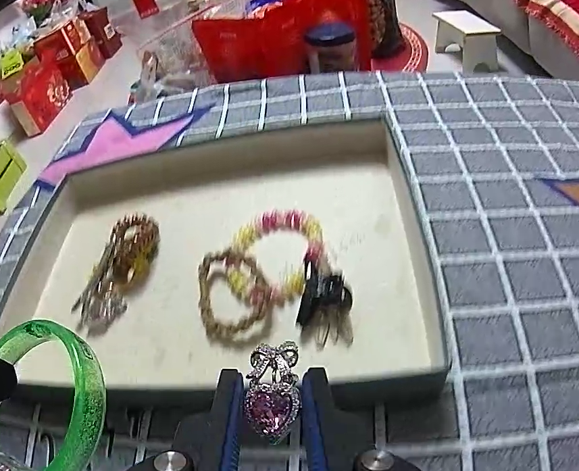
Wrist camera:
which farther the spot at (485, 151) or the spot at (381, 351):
spot at (485, 151)
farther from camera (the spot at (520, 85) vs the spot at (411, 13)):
spot at (411, 13)
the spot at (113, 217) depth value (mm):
335
